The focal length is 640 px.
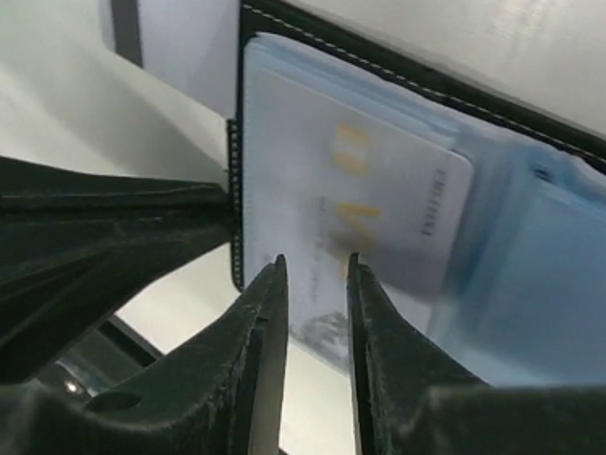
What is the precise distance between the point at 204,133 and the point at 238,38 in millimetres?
38

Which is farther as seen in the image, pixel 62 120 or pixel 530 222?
pixel 62 120

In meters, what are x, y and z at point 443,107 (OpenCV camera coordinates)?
(0.027, -0.023, 0.121)

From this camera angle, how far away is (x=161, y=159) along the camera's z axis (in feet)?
0.672

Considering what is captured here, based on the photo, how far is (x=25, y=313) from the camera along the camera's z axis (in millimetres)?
167

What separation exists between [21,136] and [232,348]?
0.205 m

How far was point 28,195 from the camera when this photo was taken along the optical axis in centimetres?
15.2

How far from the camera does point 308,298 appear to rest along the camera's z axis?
0.177 meters

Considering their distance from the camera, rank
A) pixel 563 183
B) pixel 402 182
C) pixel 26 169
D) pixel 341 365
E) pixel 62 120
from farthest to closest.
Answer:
1. pixel 62 120
2. pixel 341 365
3. pixel 26 169
4. pixel 402 182
5. pixel 563 183

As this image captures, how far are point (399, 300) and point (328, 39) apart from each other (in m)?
0.063

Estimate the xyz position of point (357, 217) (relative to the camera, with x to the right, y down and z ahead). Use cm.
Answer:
(1.3, -0.2, 14.7)

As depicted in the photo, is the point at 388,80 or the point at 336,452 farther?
the point at 336,452

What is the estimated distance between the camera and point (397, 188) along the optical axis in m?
0.134

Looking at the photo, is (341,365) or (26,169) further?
(341,365)

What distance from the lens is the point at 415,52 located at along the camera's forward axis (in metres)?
0.125

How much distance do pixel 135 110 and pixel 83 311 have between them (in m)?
0.063

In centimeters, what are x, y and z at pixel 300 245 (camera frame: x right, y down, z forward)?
(0.0, 0.4, 16.6)

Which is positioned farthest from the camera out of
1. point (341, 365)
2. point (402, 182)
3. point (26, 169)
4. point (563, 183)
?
point (341, 365)

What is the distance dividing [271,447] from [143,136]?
0.127m

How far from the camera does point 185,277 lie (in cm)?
23.9

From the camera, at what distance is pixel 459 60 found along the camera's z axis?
0.120 m

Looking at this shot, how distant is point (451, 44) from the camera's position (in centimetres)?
11.9
